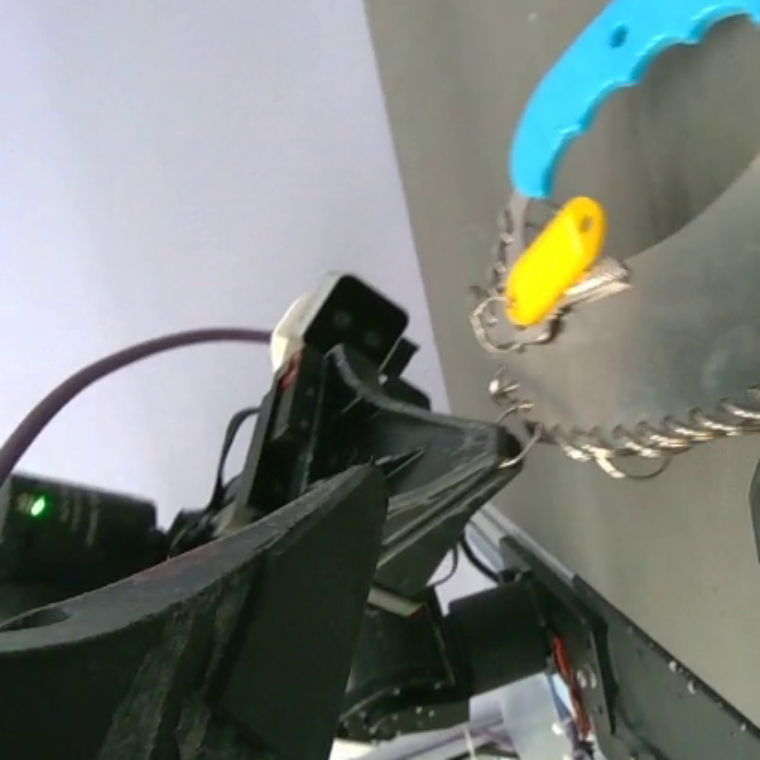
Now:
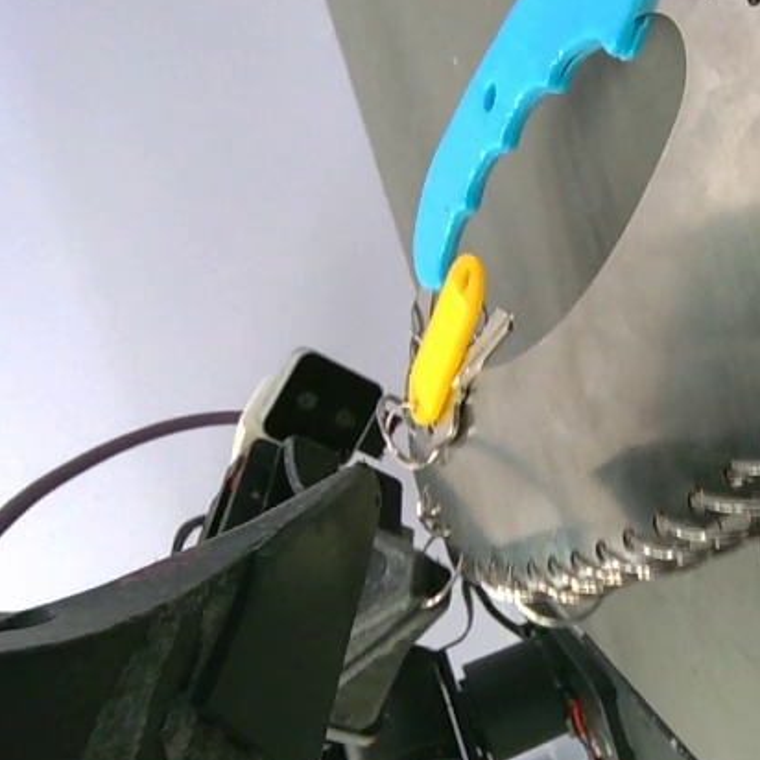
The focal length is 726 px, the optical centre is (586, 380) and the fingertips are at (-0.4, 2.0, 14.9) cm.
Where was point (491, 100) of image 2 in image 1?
[620, 38]
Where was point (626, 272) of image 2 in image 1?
[747, 200]
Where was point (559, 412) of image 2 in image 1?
[668, 310]
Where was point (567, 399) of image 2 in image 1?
[677, 300]
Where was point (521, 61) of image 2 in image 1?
[657, 11]
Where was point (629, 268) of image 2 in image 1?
[751, 198]
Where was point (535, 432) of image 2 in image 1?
[639, 326]
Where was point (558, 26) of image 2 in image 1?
out of view
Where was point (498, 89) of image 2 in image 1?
[630, 30]
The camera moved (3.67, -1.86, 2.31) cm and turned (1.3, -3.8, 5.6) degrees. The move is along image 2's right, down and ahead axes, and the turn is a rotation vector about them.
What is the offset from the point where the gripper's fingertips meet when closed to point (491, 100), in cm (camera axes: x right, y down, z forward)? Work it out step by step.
In image 1: (620, 38)
Lens distortion: small
With the camera's turn undone = (620, 38) rotated by (-1.3, 3.8, -5.6) degrees = (635, 53)
Parallax in x = 635 - 491 = 144 px
Pixels from centre = 635 - 586 = 49 px
Depth = (focal length * move right - pixels from centre * move ahead) / parallax = (726 * 3.67 - 49 * 2.31) / 144 = (2664.42 - 113.19) / 144 = 2551.23 / 144 = 17.7 cm
Right of the camera = (x - centre x) * depth / focal length = (491 - 586) * 17.7 / 726 = -2.3 cm
Down from the camera = (y - centre y) * depth / focal length = (100 - 380) * 17.7 / 726 = -6.8 cm
Offset = (right, down, depth) - fingertips = (-2.3, -6.8, 17.7) - (-0.4, 2.0, 14.9) = (-1.9, -8.8, 2.8) cm
Between the fingers? no
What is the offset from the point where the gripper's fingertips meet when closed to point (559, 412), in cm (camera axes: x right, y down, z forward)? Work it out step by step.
In image 1: (668, 310)
Lens distortion: small
With the camera's turn undone = (668, 310) rotated by (-1.3, 3.8, -5.6) degrees = (710, 316)
Parallax in x = 710 - 559 = 151 px
Pixels from centre = 710 - 586 = 124 px
Depth = (focal length * move right - pixels from centre * move ahead) / parallax = (726 * 3.67 - 124 * 2.31) / 151 = (2664.42 - 286.44) / 151 = 2377.98 / 151 = 15.7 cm
Right of the camera = (x - centre x) * depth / focal length = (559 - 586) * 15.7 / 726 = -0.6 cm
Down from the camera = (y - centre y) * depth / focal length = (412 - 380) * 15.7 / 726 = 0.7 cm
Offset = (right, down, depth) - fingertips = (-0.6, 0.7, 15.7) - (-0.4, 2.0, 14.9) = (-0.2, -1.3, 0.8) cm
Between the fingers? no
